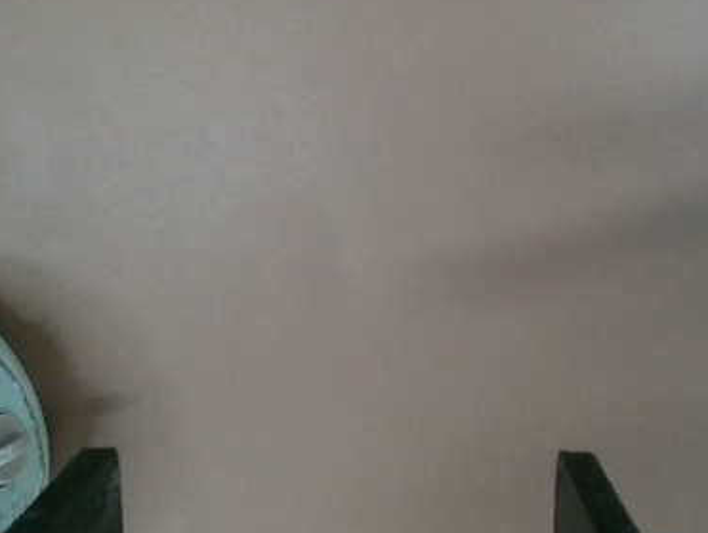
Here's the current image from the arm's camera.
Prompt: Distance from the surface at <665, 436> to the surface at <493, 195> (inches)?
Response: Around 7.7 inches, point to point.

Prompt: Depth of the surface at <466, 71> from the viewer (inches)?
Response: I'd estimate 18.0 inches.

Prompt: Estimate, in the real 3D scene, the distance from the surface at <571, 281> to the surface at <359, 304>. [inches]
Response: They're about 5.4 inches apart.

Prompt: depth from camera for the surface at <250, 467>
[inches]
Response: Roughly 20.3 inches from the viewpoint.

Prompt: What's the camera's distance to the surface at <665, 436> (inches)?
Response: Maybe 19.2 inches.

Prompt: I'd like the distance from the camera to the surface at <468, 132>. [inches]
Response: About 18.3 inches.

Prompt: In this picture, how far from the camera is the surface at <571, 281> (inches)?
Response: 18.7 inches or so.

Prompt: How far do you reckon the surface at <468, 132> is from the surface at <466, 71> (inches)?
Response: 1.5 inches or so.

